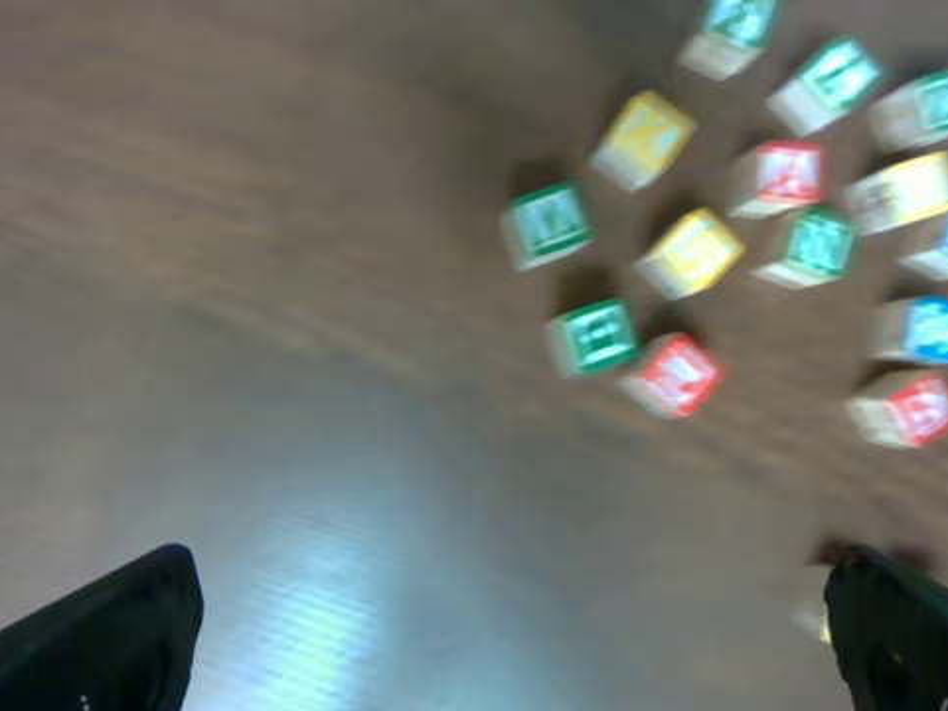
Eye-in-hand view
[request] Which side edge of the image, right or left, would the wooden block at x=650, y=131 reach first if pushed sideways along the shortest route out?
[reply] right
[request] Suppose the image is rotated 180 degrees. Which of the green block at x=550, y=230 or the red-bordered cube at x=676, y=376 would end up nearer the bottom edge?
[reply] the green block
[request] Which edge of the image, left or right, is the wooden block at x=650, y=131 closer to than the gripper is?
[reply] right
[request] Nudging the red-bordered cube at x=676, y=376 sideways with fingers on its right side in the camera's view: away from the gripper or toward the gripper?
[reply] toward the gripper
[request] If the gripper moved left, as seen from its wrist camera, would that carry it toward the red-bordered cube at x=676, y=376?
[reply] no
